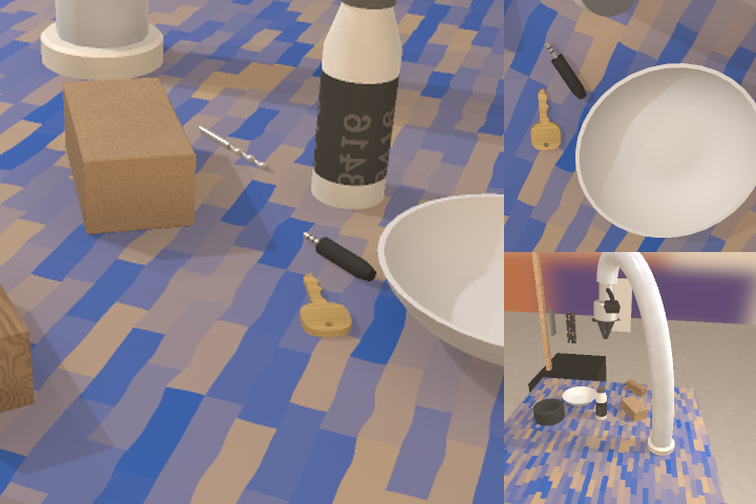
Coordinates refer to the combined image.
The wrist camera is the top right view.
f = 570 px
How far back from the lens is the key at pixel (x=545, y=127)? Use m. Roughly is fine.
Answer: 0.44 metres
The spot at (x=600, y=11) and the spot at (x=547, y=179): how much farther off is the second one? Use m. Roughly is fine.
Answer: 0.17 metres
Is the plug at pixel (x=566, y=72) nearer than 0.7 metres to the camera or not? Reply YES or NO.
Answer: YES
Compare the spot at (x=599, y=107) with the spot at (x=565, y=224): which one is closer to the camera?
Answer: the spot at (x=599, y=107)
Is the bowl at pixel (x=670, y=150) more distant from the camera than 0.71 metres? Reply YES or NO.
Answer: NO
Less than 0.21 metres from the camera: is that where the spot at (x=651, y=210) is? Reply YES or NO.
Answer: NO
